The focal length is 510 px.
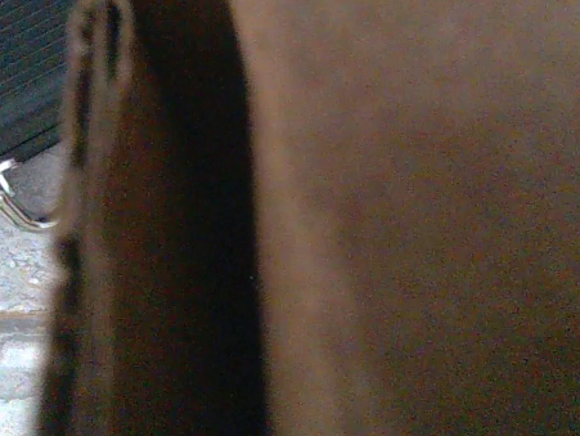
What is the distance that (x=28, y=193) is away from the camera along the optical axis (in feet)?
0.869

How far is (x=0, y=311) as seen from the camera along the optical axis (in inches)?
10.47

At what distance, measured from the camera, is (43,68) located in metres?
0.204

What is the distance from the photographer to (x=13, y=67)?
0.664 ft

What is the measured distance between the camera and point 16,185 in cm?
26.4

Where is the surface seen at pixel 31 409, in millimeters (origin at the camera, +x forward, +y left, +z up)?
(269, 139, -103)

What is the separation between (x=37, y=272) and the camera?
10.55 inches

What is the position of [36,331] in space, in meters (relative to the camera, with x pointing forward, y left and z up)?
(0.267, 0.136, -0.061)

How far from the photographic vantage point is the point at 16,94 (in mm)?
204

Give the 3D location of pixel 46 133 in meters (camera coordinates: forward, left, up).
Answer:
(0.224, 0.111, 0.039)

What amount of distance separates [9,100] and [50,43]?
0.098ft

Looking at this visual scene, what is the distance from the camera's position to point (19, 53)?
0.665 ft

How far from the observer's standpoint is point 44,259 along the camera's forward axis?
0.268m
